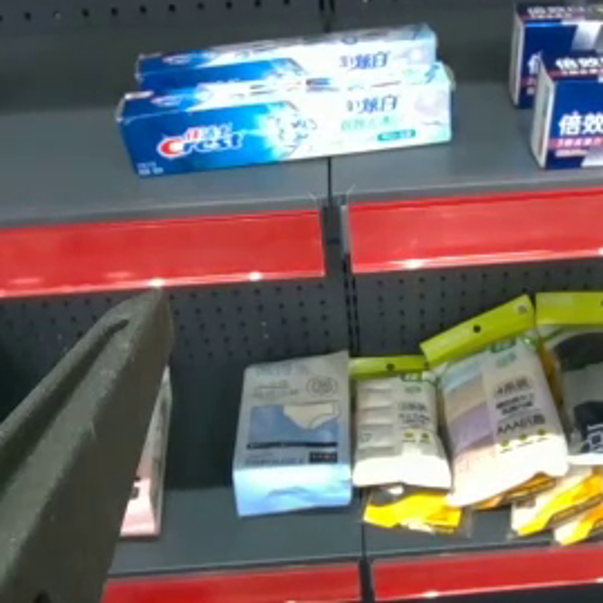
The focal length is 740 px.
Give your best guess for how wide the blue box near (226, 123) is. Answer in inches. 1.8 inches
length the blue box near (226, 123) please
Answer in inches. 7.7 inches
